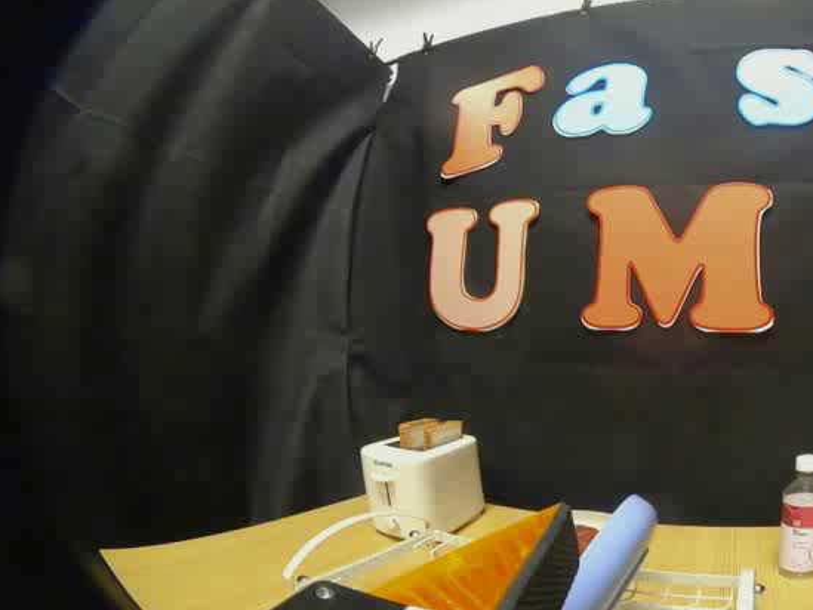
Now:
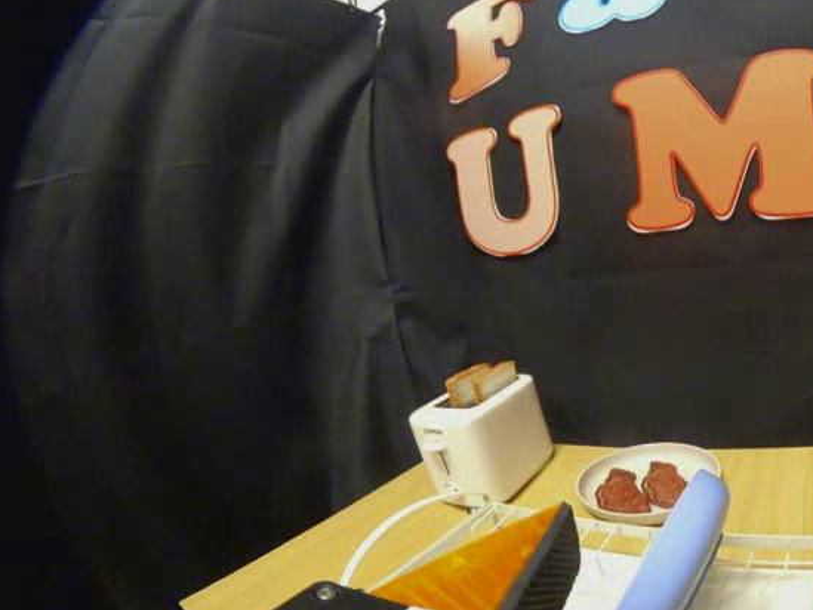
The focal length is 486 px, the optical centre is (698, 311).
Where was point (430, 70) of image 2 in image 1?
[427, 139]
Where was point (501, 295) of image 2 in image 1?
[451, 364]
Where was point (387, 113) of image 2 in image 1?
[378, 169]
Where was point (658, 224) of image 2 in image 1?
[608, 324]
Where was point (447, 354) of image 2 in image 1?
[388, 410]
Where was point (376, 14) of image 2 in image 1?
[390, 67]
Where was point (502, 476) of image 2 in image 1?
[440, 516]
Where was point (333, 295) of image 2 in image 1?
[294, 330]
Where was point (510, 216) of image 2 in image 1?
[475, 295]
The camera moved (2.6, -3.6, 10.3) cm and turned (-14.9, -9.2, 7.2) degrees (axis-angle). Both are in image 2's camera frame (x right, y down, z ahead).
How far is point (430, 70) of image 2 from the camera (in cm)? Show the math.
Match in image 1: (427, 139)
Lens distortion: too large to triangulate
Estimated depth ~ 84.1 cm
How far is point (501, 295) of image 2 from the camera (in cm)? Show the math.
Match in image 1: (451, 364)
Lens distortion: too large to triangulate
Estimated depth ~ 87.4 cm
